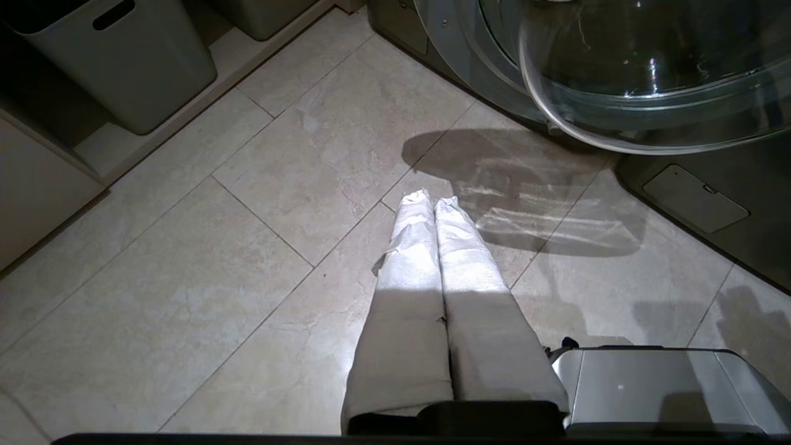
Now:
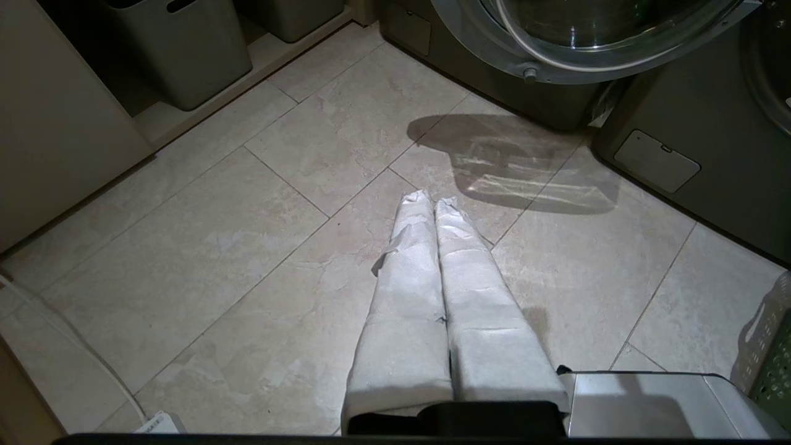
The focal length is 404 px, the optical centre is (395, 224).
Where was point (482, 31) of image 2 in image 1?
[498, 76]
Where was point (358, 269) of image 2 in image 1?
[348, 330]
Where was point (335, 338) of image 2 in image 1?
[325, 417]
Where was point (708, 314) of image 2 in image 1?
hidden
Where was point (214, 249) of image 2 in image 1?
[183, 309]
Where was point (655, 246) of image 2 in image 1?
[686, 296]
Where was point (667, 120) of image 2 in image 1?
[715, 160]
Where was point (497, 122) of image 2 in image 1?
[506, 139]
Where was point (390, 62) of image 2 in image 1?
[380, 60]
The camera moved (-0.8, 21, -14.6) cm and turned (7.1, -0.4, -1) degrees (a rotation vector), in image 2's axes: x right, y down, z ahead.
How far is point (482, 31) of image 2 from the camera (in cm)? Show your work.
In image 1: (498, 76)
Lens distortion: small
Without the rotation = (498, 76) rotated by (-7.1, 0.4, 1) degrees = (499, 132)
Shift in y = 132 - 31 = 101 px
Pixels from centre = 132 - 224 = -92 px
Depth = (focal length * move down - pixels from centre * move ahead) / shift = (404 * 21 - (-92) * (-14.6)) / 101 = (8484 - 1343.2) / 101 = 7140.8 / 101 = 70.7 cm
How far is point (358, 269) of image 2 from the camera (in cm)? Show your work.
In image 1: (348, 330)
Lens distortion: small
Without the rotation = (348, 330) rotated by (-7.1, 0.4, 1) degrees = (347, 385)
Shift in y = 385 - 269 = 116 px
Pixels from centre = 385 - 224 = 161 px
Depth = (focal length * move down - pixels from centre * move ahead) / shift = (404 * 21 - 161 * (-14.6)) / 116 = (8484 - (-2350.6)) / 116 = 10834.6 / 116 = 93.4 cm
